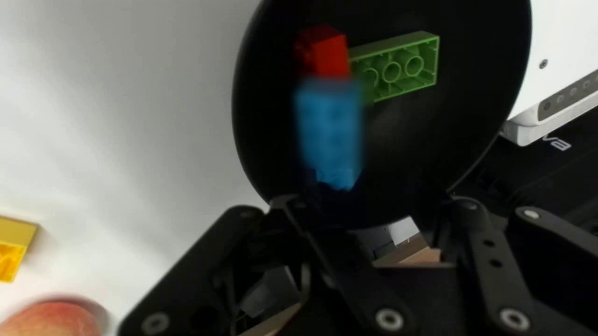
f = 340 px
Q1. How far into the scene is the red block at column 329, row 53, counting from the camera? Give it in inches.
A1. About 7.5 in.

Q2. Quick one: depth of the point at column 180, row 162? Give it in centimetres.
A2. 23.5 cm.

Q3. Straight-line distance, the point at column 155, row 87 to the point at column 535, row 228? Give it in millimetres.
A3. Roughly 202 mm.

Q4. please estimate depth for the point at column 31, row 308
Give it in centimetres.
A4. 24.2 cm or so.

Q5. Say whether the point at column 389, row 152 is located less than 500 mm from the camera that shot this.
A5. Yep.

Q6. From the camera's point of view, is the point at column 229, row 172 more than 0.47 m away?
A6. Nope.

